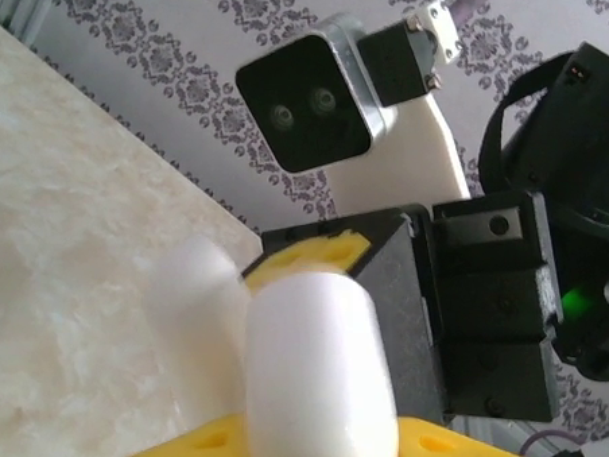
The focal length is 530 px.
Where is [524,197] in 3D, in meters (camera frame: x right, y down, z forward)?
(0.065, -0.009, 0.153)

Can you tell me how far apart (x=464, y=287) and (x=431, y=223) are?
2.3 cm

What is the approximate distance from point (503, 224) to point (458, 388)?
52 mm

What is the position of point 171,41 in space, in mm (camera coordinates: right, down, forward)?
(-167, -235, 681)

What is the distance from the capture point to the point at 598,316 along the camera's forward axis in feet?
0.756

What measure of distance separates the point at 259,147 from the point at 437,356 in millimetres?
573

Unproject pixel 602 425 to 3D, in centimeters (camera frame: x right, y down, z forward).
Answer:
(43.4, 28.5, 73.8)

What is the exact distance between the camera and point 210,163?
2.391ft

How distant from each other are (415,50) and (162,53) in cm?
59.4

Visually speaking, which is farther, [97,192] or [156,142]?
[156,142]

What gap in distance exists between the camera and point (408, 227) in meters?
0.147

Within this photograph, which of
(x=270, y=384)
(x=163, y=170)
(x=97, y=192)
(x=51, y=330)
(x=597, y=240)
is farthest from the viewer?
(x=163, y=170)

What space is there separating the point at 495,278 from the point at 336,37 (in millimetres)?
85

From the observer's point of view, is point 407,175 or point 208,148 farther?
point 208,148

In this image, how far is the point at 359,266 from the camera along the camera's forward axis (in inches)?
5.14

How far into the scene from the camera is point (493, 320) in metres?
0.155

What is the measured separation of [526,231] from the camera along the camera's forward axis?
154mm

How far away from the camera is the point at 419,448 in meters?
0.071

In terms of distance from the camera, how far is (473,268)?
0.538 feet

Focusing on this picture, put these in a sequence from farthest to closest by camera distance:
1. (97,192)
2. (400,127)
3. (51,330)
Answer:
1. (97,192)
2. (51,330)
3. (400,127)

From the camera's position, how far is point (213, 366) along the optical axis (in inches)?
4.08

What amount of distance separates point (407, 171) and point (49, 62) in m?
0.689

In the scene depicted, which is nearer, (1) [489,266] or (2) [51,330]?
(1) [489,266]
